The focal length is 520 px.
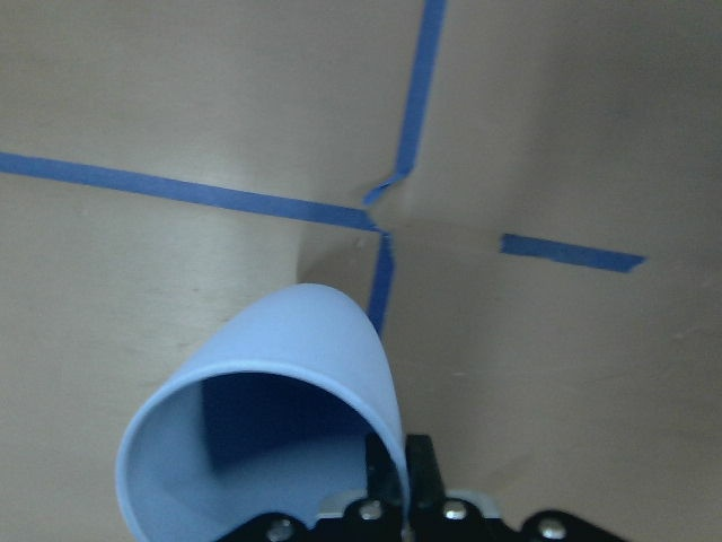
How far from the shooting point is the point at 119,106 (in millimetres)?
255

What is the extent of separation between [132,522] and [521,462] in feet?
0.724

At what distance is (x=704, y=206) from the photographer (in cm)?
25.9

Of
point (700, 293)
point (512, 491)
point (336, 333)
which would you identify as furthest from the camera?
point (512, 491)

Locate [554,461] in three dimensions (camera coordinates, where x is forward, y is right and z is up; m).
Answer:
(0.295, 0.107, -0.108)

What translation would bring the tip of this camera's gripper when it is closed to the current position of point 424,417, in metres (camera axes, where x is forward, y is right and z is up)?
(0.131, 0.021, -0.023)

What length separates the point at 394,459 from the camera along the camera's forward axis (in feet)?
0.441

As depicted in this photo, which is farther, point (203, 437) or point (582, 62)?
point (582, 62)

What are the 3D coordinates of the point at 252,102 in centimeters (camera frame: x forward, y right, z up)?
(25.3, -5.5, 8.1)

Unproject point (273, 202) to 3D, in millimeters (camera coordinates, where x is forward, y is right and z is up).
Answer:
(264, -47, 34)

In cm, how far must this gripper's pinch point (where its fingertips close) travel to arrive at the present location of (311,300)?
7.3

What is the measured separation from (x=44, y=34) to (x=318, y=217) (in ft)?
0.512

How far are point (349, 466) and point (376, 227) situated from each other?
12.1 cm

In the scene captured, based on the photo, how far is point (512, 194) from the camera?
260 millimetres

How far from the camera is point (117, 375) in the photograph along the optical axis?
29.0 cm

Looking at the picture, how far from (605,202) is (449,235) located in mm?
79

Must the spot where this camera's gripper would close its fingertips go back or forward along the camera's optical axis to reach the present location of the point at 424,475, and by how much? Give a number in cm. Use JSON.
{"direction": "back", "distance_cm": 3.0}

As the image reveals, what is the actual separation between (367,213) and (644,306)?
0.153m

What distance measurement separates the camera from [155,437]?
0.156 m

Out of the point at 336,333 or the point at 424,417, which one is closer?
the point at 336,333

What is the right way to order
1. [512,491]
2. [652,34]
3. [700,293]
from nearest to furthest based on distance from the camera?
[652,34] → [700,293] → [512,491]

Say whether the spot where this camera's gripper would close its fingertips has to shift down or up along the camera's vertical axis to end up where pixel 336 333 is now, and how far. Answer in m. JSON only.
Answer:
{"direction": "up", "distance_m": 0.038}

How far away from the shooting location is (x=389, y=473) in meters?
0.131

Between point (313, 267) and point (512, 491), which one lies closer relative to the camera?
point (313, 267)

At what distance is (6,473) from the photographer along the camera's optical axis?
0.307 metres

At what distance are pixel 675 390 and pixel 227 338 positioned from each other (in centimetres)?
24.8

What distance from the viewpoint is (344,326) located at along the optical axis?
0.185m
